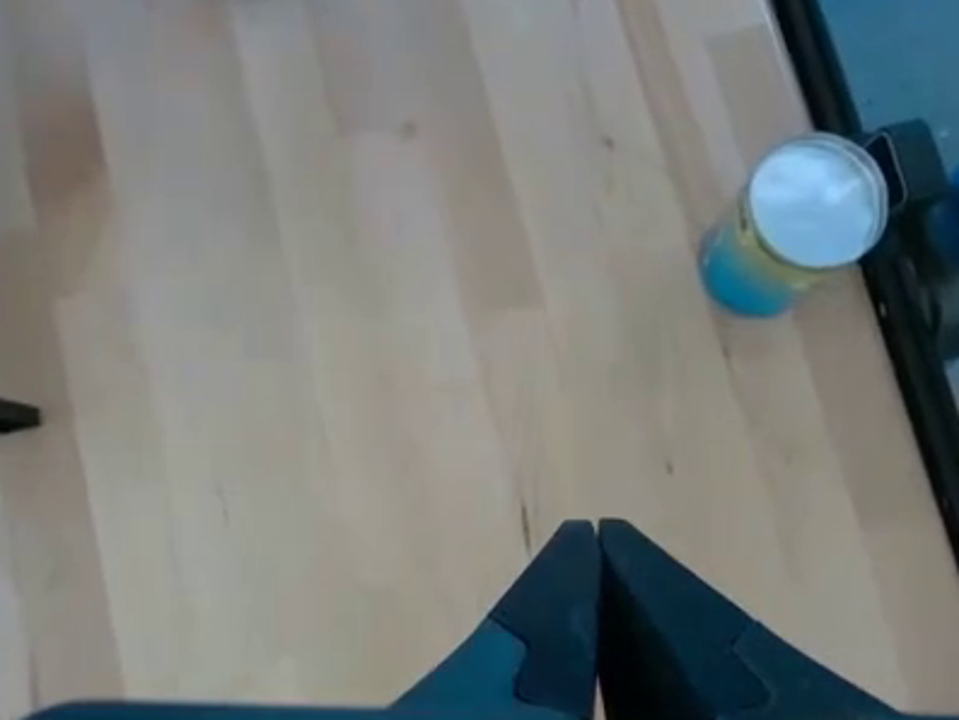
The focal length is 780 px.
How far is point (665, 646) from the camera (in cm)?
7.1
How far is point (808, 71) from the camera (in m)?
0.481
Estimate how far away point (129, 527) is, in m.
0.444
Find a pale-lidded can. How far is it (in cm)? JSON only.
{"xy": [805, 221], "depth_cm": 36.8}
